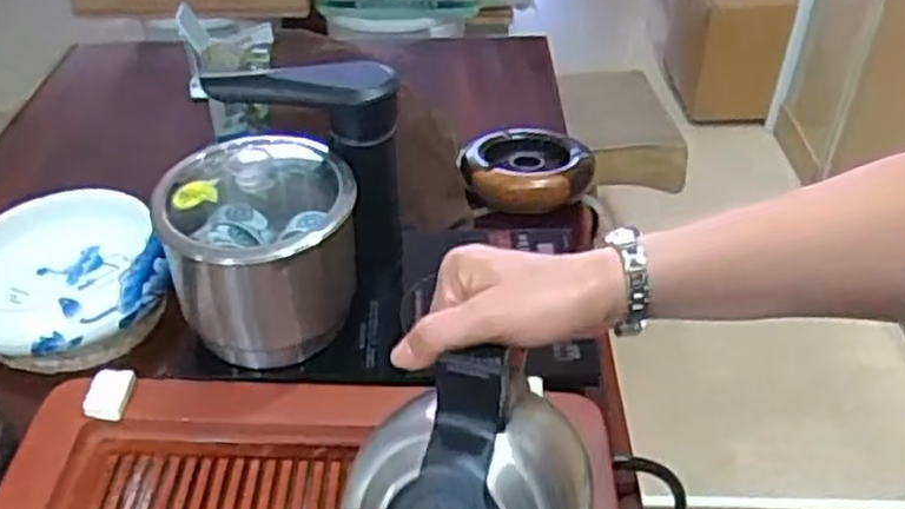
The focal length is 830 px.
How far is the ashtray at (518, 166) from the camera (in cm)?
98.1
